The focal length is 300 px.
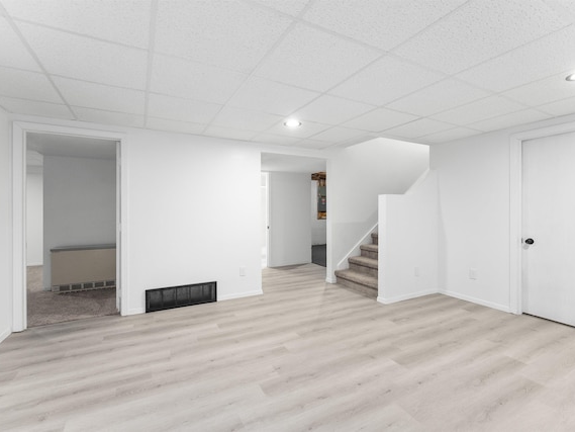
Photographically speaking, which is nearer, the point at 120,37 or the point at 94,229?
the point at 120,37

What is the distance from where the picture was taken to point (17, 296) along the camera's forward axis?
3224mm

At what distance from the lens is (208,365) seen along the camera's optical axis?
2479 mm

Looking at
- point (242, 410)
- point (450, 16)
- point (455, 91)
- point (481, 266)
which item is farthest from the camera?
point (481, 266)

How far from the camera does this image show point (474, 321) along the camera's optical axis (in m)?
3.35

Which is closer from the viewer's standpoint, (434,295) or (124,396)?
(124,396)

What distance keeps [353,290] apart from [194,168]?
297 centimetres

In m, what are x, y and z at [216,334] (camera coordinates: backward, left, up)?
(-3.10, 0.72, -1.22)

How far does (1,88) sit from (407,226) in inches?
181

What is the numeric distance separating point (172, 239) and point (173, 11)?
114 inches

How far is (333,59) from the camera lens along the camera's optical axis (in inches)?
77.9

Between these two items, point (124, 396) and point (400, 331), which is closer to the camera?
point (124, 396)

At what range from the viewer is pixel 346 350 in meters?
2.69

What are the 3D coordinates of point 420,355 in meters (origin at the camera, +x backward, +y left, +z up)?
(-2.58, -1.17, -1.22)

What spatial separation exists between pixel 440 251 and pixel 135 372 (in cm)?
419

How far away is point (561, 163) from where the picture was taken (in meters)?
3.22

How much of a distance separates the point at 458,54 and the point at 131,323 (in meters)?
3.94

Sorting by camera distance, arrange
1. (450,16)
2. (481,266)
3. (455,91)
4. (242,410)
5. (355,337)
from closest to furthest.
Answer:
(450,16)
(242,410)
(455,91)
(355,337)
(481,266)

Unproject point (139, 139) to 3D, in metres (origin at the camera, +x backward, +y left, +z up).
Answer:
(-3.73, 1.80, 0.94)

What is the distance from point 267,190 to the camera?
22.4 ft

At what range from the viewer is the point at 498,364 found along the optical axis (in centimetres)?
241

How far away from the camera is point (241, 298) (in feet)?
14.2

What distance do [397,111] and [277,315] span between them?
8.71ft
